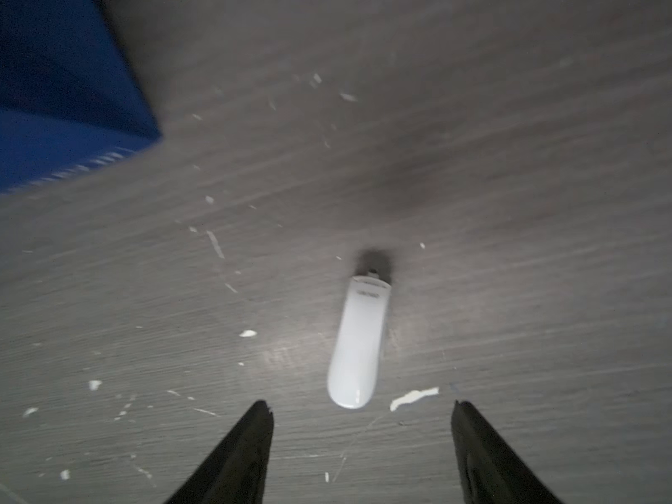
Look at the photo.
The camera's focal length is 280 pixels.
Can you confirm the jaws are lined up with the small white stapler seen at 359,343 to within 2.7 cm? Yes
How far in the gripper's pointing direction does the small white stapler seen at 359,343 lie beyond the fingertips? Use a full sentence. Along the tool axis, the small white stapler seen at 359,343 sits beyond the tool tip by 4.4 cm.
